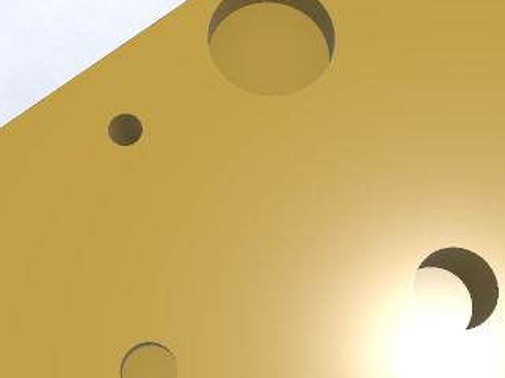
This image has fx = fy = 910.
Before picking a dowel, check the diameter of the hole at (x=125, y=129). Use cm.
roughly 1 centimetre
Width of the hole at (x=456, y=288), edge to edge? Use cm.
roughly 2 centimetres
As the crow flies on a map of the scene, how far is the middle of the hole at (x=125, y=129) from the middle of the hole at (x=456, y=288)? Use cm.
roughly 10 centimetres
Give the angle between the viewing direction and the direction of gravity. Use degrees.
roughly 17°
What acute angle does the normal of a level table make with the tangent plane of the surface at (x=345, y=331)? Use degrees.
roughly 90°
